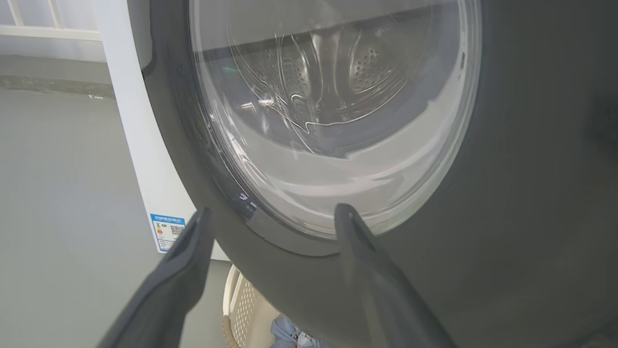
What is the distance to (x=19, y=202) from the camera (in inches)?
26.43

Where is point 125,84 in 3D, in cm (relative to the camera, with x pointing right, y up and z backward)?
(-25.2, 12.3, -38.8)

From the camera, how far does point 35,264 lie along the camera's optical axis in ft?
1.810

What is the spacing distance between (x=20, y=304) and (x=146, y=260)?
219 mm

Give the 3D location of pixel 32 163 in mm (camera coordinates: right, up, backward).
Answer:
(-801, 28, -792)

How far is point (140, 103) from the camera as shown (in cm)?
40.4

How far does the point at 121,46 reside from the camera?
14.13 inches

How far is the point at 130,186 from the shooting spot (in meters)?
0.765

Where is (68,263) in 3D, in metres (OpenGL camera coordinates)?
(-0.484, -0.183, -0.568)

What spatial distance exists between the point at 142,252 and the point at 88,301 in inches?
4.99

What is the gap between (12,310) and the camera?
18.77 inches

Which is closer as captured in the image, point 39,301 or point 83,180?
point 39,301

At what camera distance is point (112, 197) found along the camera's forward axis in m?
0.730

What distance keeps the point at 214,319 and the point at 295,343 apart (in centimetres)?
16.3

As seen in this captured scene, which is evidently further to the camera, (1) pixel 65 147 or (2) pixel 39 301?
(1) pixel 65 147

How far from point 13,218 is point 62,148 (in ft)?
1.022

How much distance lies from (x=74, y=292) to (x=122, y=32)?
480 millimetres

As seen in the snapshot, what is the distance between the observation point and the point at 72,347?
453 millimetres

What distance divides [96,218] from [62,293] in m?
0.193

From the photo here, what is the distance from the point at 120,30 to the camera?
0.347 meters
